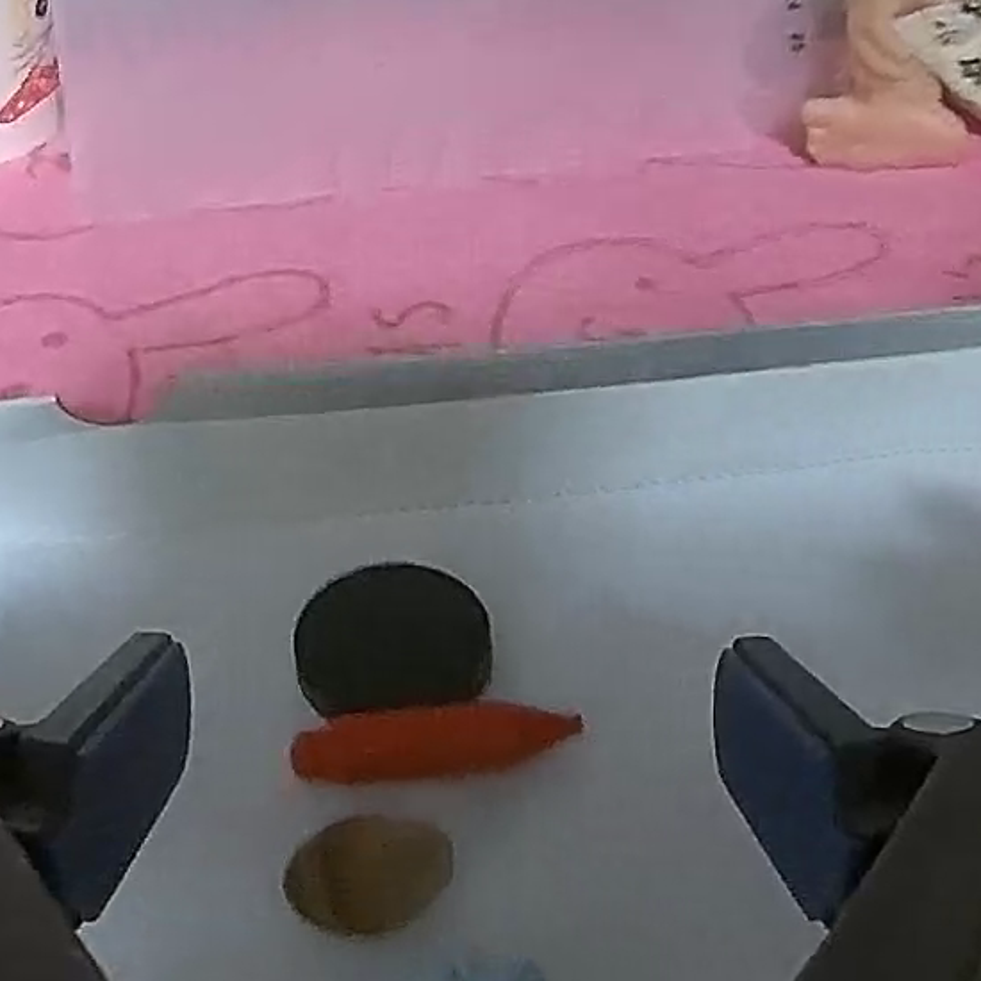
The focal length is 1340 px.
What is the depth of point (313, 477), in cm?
24.6
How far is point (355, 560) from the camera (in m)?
0.24
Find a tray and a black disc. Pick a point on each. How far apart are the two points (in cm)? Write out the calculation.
Tray: at (824, 393), depth ≈ 25.1 cm
Black disc: at (391, 637), depth ≈ 22.3 cm
Difference in the image plane ≈ 9.1 cm
Depth difference = 25.1 - 22.3 = 2.8 cm
Total distance = √(difference in the image plane² + depth difference²) = √(9.1² + 2.8²) = 9.5 cm
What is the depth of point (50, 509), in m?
0.24
